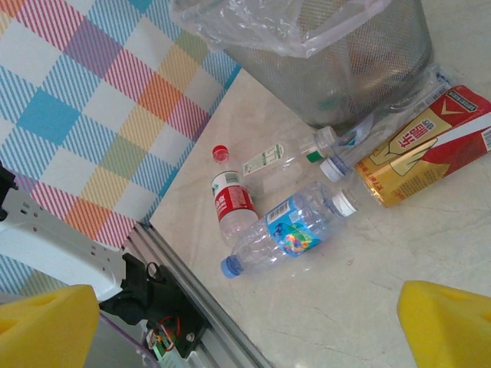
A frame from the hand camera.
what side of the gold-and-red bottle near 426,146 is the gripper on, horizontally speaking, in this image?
Left.
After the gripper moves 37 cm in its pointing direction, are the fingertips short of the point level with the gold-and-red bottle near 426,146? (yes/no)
No.
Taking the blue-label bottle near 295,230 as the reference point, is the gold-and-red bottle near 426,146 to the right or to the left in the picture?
Right.
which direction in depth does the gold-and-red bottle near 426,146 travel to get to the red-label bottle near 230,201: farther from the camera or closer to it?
Farther.
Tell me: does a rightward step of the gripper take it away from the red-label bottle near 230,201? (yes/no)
Yes.
